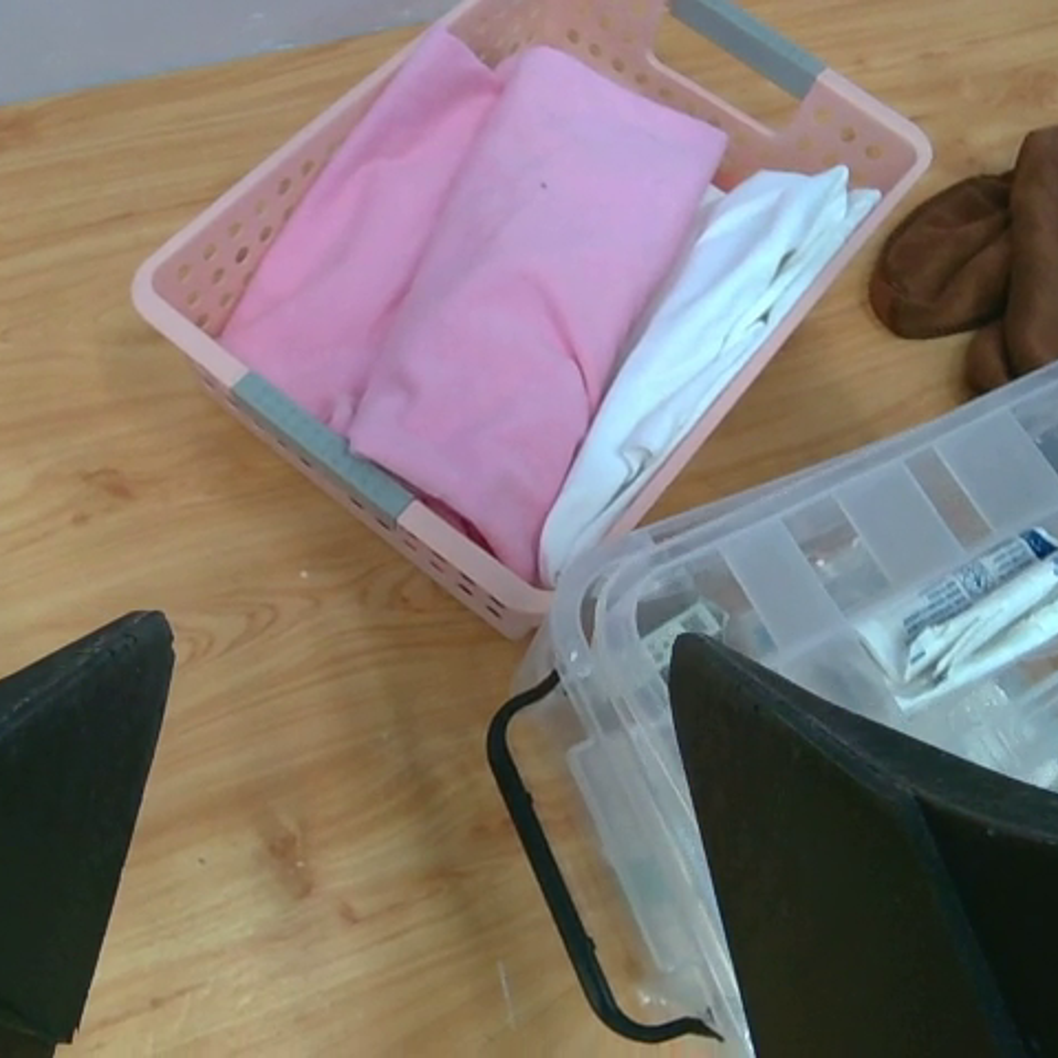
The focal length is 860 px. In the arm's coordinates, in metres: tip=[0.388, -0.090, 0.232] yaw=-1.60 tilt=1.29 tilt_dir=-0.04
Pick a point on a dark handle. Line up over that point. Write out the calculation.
Dark handle: pixel (576, 937)
Going straight down, the gripper lands at: (405, 800)
Gap right in the image: about 0.053 m
Gap up in the image: about -0.048 m
Image right, in the arm's axes = (cos(yaw), sin(yaw)) = (cos(-1.60), sin(-1.60)) = (-0.029, -1.000)
Image up, in the arm's axes = (-sin(yaw), cos(yaw)) = (1.000, -0.029)
Move = gap right * image right + gap up * image up = 0.053 * (-0.029, -1.000) + (-0.048) * (1.000, -0.029) = (-0.050, -0.052) m
New position = tip + move = (0.388, -0.090) + (-0.050, -0.052) = (0.338, -0.142) m
Length of the move = sqrt((-0.050)^2 + (-0.052)^2) = 0.072 m
Lined up before moving (within 0.02 m)? 0.072 >= 0.02, so no
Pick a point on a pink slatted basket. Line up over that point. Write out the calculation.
Pink slatted basket: pixel (190, 285)
Going straight down, the gripper lands at: (405, 800)
Gap right in the image: about -0.095 m
Gap up in the image: about 0.192 m
Image right, in the arm's axes = (cos(yaw), sin(yaw)) = (cos(-1.60), sin(-1.60)) = (-0.029, -1.000)
Image up, in the arm's axes = (-sin(yaw), cos(yaw)) = (1.000, -0.029)
Move = gap right * image right + gap up * image up = -0.095 * (-0.029, -1.000) + 0.192 * (1.000, -0.029) = (0.195, 0.089) m
New position = tip + move = (0.388, -0.090) + (0.195, 0.089) = (0.583, -0.001) m
Length of the move = sqrt(0.195^2 + 0.089^2) = 0.214 m
Lined up before moving (within 0.02 m)? 0.214 >= 0.02, so no
